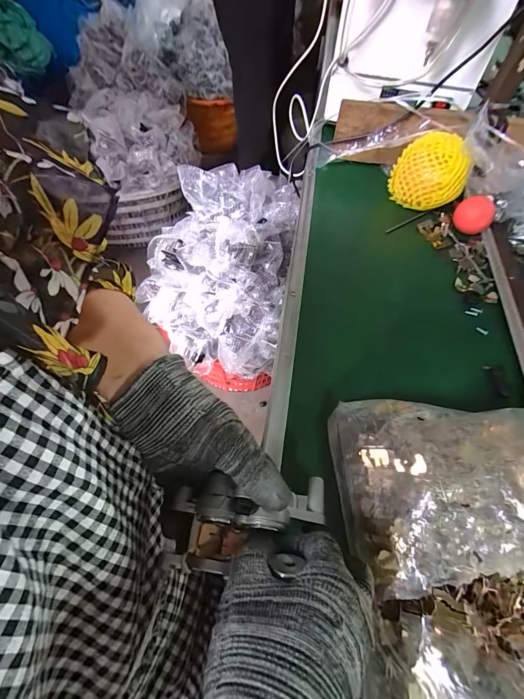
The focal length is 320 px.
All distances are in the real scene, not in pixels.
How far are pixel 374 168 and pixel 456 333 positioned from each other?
1.093ft

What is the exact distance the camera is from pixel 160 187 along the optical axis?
1212 millimetres

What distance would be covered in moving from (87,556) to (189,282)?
0.62 m

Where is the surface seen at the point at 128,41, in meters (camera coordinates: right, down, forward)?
(-0.582, -1.341, 1.405)

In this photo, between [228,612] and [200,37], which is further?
[200,37]

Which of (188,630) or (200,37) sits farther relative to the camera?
(200,37)

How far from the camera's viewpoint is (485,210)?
0.45 meters

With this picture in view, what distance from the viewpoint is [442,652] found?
7.70 inches

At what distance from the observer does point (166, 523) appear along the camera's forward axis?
0.770 ft

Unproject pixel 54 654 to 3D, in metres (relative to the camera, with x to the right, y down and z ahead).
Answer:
(-0.115, 0.169, 0.178)

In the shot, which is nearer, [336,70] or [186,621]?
[186,621]

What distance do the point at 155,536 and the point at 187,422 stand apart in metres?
0.15

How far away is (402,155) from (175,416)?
0.49 m

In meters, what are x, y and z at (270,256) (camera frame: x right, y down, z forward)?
(0.020, -0.208, 0.725)

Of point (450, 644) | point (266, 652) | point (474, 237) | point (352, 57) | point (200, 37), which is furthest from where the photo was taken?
point (200, 37)

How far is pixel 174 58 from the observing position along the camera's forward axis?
1634mm

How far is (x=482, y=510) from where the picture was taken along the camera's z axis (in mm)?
211

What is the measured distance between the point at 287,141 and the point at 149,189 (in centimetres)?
70.7

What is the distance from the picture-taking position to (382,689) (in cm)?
20.8

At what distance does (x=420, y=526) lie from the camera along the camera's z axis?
0.709 feet

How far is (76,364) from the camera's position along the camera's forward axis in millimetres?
159

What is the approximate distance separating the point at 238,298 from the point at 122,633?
1.990ft

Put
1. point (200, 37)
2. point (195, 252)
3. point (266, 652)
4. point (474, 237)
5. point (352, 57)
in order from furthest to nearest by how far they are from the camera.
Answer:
point (200, 37)
point (195, 252)
point (352, 57)
point (474, 237)
point (266, 652)
